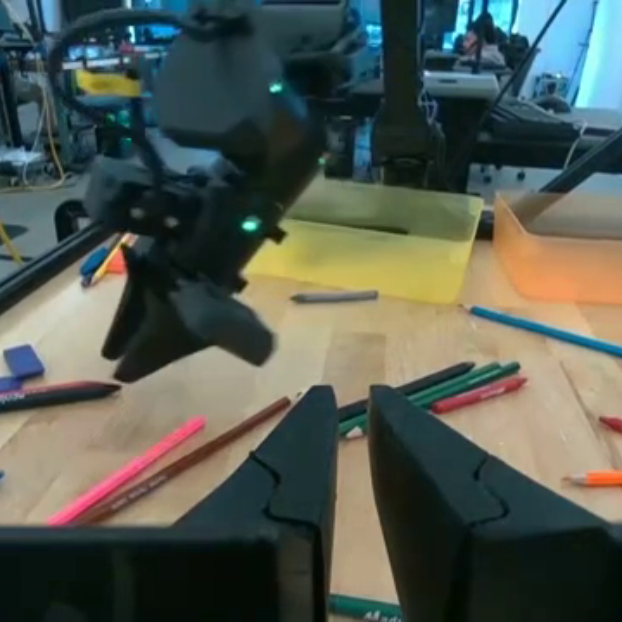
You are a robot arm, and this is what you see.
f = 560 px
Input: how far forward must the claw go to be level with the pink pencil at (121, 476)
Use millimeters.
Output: 173 mm.
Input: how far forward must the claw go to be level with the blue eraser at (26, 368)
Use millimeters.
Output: 281 mm.
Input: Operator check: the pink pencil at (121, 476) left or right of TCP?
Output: Left.
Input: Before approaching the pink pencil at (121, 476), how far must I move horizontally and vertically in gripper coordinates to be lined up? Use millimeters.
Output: Left by 114 mm, down by 139 mm.
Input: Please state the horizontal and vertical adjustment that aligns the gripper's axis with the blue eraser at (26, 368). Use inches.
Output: Left by 8.5 in, down by 4.8 in.
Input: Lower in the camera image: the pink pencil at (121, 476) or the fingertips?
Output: The pink pencil at (121, 476).
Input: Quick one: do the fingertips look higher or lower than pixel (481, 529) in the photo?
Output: Higher.
